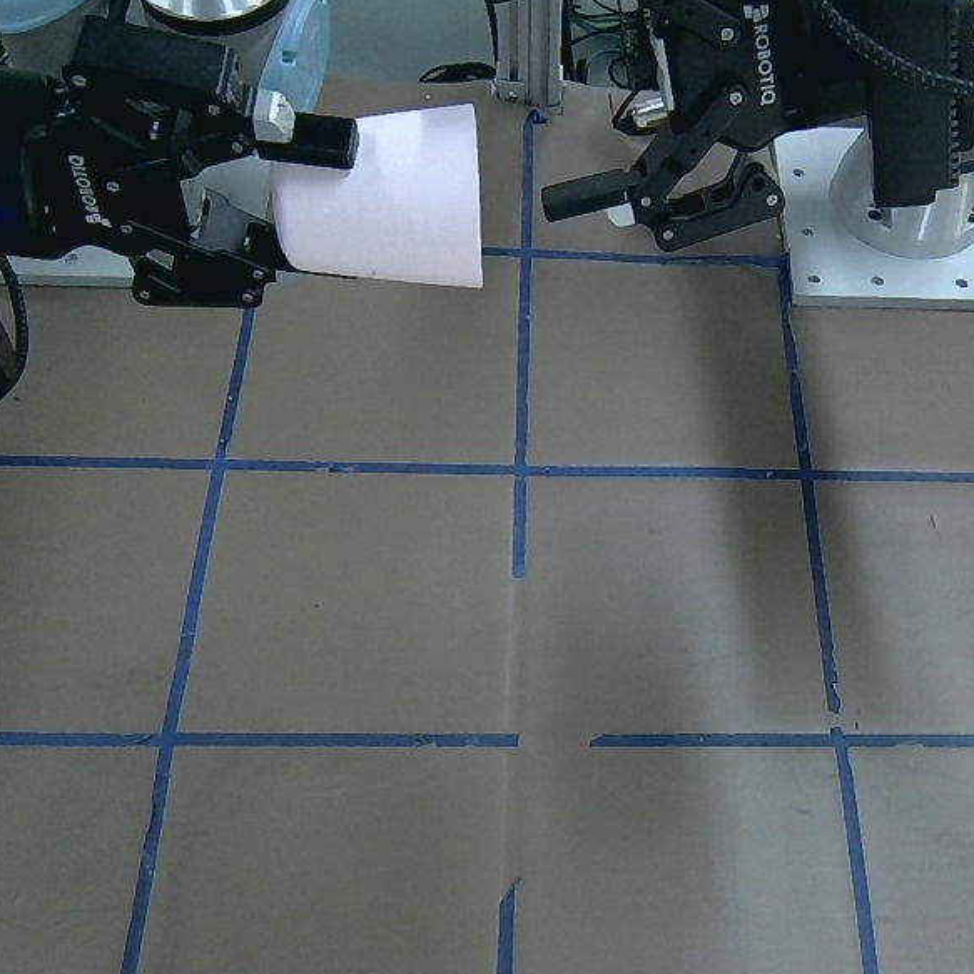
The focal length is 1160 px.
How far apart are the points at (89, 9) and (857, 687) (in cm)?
78.8
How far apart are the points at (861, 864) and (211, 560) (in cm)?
54.2
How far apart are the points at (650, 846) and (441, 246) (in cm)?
47.9
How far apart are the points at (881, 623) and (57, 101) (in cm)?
66.6
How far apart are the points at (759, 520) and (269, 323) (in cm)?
46.9
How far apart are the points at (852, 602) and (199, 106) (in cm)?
63.1
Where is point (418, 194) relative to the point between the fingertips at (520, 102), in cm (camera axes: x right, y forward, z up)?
-4.1, -1.2, -4.2
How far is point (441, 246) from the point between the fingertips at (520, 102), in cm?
6.9
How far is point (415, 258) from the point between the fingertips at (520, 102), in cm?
7.8
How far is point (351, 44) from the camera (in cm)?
228.3
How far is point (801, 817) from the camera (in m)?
0.831
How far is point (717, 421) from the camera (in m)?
1.002
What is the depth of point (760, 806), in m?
0.833
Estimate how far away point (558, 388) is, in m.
1.010
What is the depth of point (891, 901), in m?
0.806
